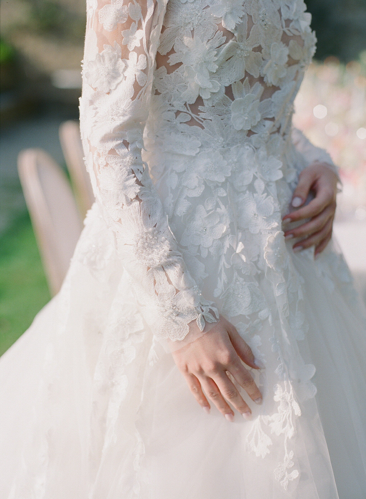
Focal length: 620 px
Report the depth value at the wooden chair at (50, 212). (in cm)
Roughly 162 centimeters.
